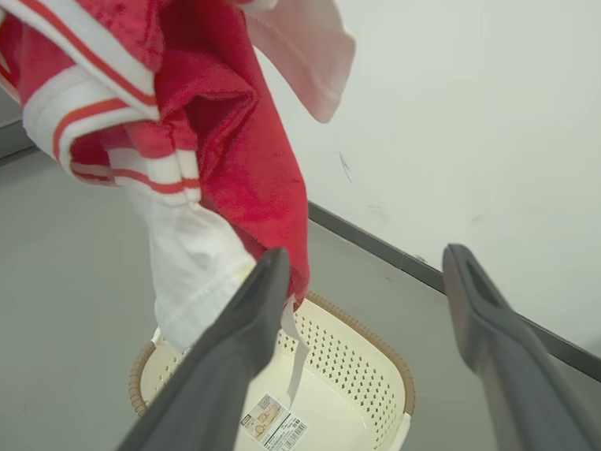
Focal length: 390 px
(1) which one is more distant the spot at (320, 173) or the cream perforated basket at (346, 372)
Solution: spot at (320, 173)
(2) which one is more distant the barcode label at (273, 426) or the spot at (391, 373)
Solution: barcode label at (273, 426)
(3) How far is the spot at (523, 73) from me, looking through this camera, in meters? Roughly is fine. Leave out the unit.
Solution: 0.43
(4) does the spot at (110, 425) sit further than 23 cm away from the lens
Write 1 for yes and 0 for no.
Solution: 1
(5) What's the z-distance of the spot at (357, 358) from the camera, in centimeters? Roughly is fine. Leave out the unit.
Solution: 50
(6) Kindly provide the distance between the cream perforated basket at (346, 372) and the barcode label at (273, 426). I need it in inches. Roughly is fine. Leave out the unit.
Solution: 5
